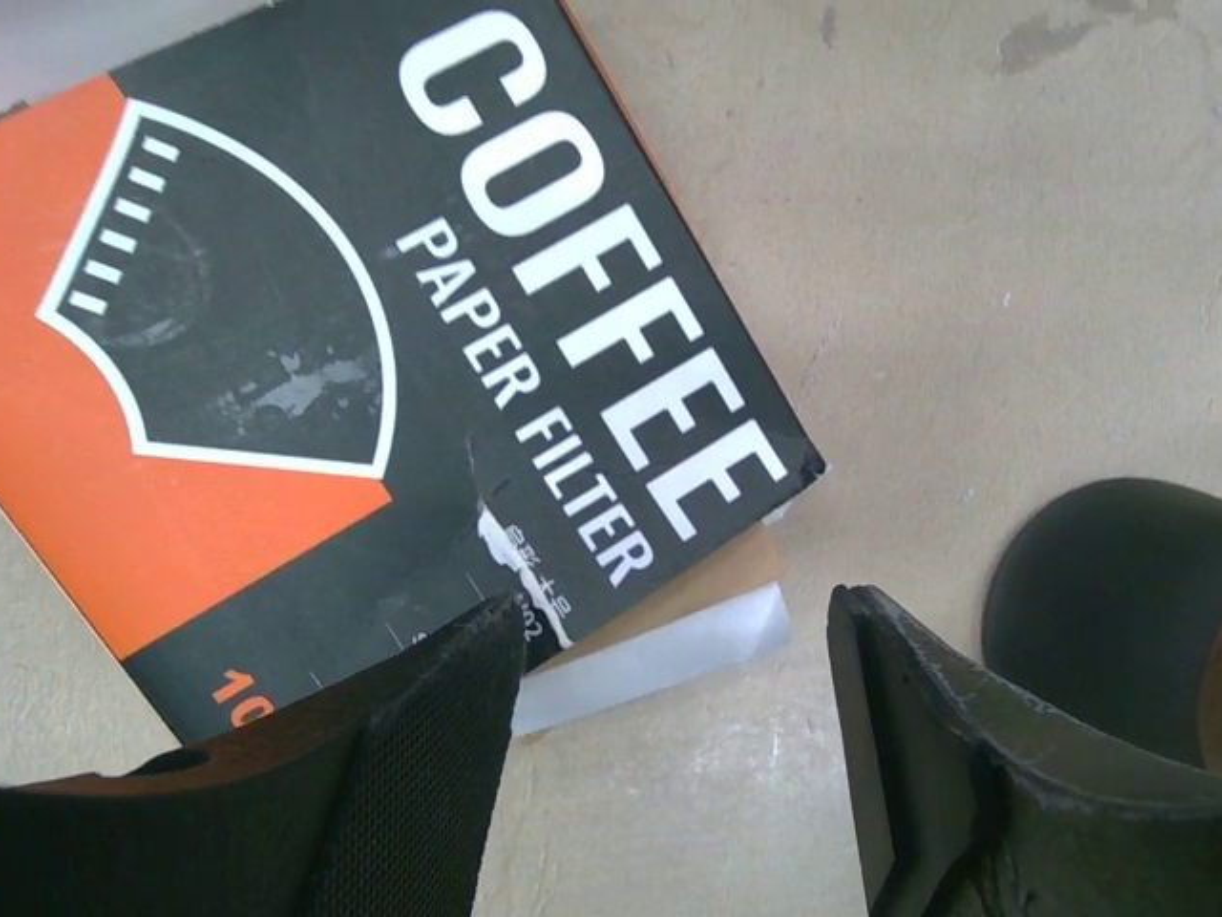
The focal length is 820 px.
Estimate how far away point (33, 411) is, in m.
0.139
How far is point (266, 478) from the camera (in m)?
0.148
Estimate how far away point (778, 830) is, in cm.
22.9
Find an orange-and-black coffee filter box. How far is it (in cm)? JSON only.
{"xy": [342, 381], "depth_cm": 15.1}
